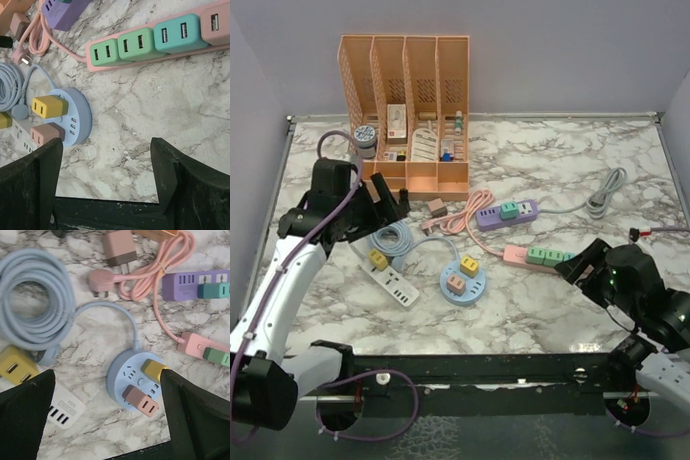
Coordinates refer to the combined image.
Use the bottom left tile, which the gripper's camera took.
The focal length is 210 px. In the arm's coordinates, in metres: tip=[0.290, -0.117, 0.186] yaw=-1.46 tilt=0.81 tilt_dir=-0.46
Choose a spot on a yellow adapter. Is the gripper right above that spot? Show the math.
Yellow adapter: pixel (13, 366)
Spot straight below the gripper: (57, 341)
Error right in the picture ≈ -0.054 m
Error up in the picture ≈ -0.015 m
Picture right, in the arm's axes = (cos(yaw), sin(yaw)) = (cos(-1.46), sin(-1.46)) = (0.111, -0.994)
Picture up, in the arm's axes = (-sin(yaw), cos(yaw)) = (0.994, 0.111)
Move = error right × picture right + error up × picture up = -0.054 × (0.111, -0.994) + (-0.015) × (0.994, 0.111) = (-0.021, 0.052) m
New position = tip + move = (0.290, -0.117) + (-0.021, 0.052) = (0.269, -0.065) m
Length of the move = √((-0.021)² + 0.052²) = 0.056 m
Lined up (within 0.02 m)? 0.056 ≥ 0.02, so no
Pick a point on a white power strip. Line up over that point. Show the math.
White power strip: pixel (62, 405)
Spot straight below the gripper: (57, 341)
Error right in the picture ≈ 0.005 m
Error up in the picture ≈ -0.095 m
Picture right, in the arm's axes = (cos(yaw), sin(yaw)) = (cos(-1.46), sin(-1.46)) = (0.111, -0.994)
Picture up, in the arm's axes = (-sin(yaw), cos(yaw)) = (0.994, 0.111)
Move = error right × picture right + error up × picture up = 0.005 × (0.111, -0.994) + (-0.095) × (0.994, 0.111) = (-0.094, -0.016) m
New position = tip + move = (0.290, -0.117) + (-0.094, -0.016) = (0.196, -0.133) m
Length of the move = √((-0.094)² + (-0.016)²) = 0.095 m
Already lined up (within 0.02 m)? 0.095 ≥ 0.02, so no
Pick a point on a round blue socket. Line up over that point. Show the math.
Round blue socket: pixel (130, 373)
Spot straight below the gripper: (57, 341)
Error right in the picture ≈ 0.122 m
Error up in the picture ≈ -0.068 m
Picture right, in the arm's axes = (cos(yaw), sin(yaw)) = (cos(-1.46), sin(-1.46)) = (0.111, -0.994)
Picture up, in the arm's axes = (-sin(yaw), cos(yaw)) = (0.994, 0.111)
Move = error right × picture right + error up × picture up = 0.122 × (0.111, -0.994) + (-0.068) × (0.994, 0.111) = (-0.054, -0.129) m
New position = tip + move = (0.290, -0.117) + (-0.054, -0.129) = (0.236, -0.246) m
Length of the move = √((-0.054)² + (-0.129)²) = 0.140 m
Already lined up (within 0.02 m)? 0.140 ≥ 0.02, so no
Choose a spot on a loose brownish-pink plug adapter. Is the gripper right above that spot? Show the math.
Loose brownish-pink plug adapter: pixel (120, 249)
Spot straight below the gripper: (57, 341)
Error right in the picture ≈ 0.097 m
Error up in the picture ≈ 0.122 m
Picture right, in the arm's axes = (cos(yaw), sin(yaw)) = (cos(-1.46), sin(-1.46)) = (0.111, -0.994)
Picture up, in the arm's axes = (-sin(yaw), cos(yaw)) = (0.994, 0.111)
Move = error right × picture right + error up × picture up = 0.097 × (0.111, -0.994) + 0.122 × (0.994, 0.111) = (0.132, -0.083) m
New position = tip + move = (0.290, -0.117) + (0.132, -0.083) = (0.422, -0.200) m
Length of the move = √(0.132² + (-0.083)²) = 0.156 m
Lined up (within 0.02 m)? 0.156 ≥ 0.02, so no
